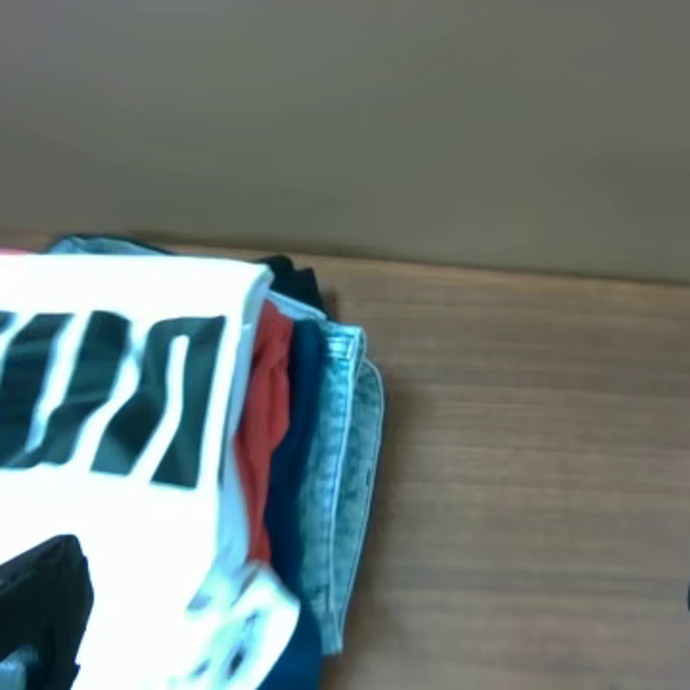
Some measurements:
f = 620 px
[INFO] the red garment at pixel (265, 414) distance along gripper axis: 0.196 m
[INFO] the red garment side relative to gripper (left/right): Left
